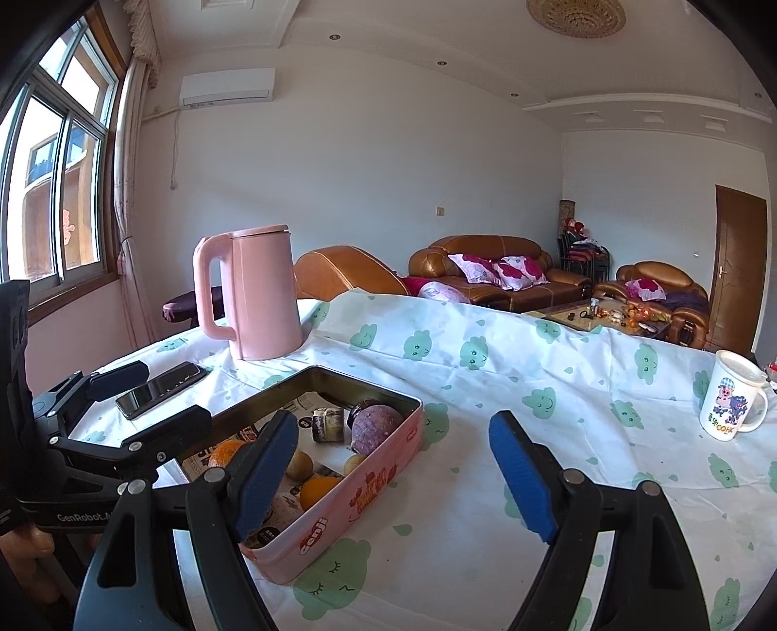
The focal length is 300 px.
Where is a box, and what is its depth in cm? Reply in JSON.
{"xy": [340, 504], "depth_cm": 17.4}
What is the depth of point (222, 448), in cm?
20.3
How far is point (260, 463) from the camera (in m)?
0.079
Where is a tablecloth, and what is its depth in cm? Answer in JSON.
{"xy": [534, 389], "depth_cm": 36.0}
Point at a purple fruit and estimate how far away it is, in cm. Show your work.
Location: (376, 423)
Edges: (351, 446), (392, 407)
Span in pixels = sqrt((392 - 351)^2 + (446 - 407)^2) = 57 px
Real span ≈ 4.8 cm
Distance = focal length * real span / span in pixels = 300 * 4.8 / 57 = 25.3 cm
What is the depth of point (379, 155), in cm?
240.1
